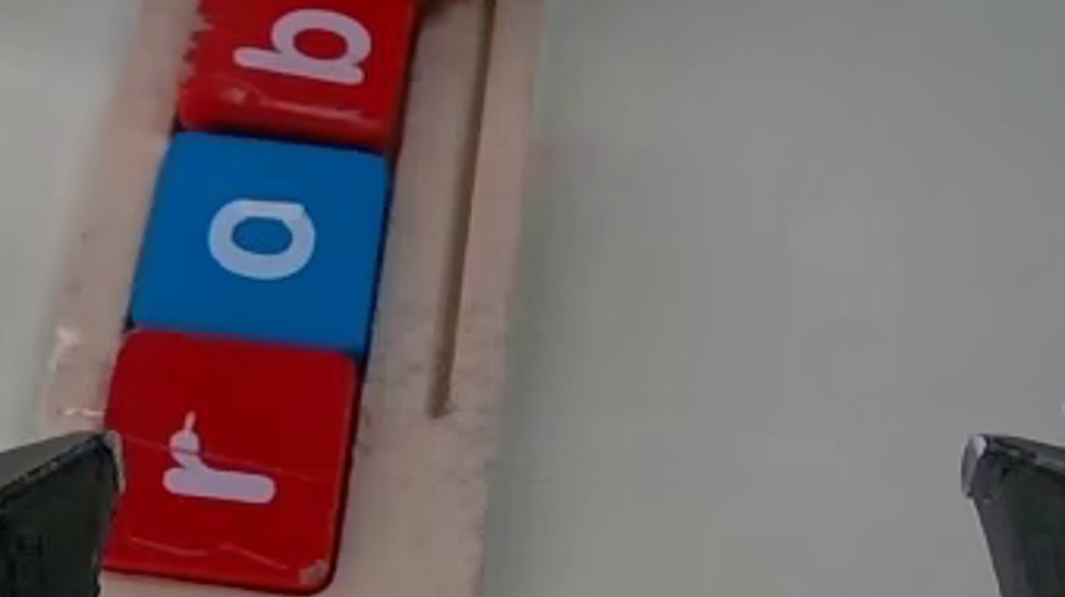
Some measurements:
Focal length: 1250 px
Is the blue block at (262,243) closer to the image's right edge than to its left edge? no
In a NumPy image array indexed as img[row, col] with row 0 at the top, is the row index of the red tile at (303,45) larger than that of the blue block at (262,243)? no
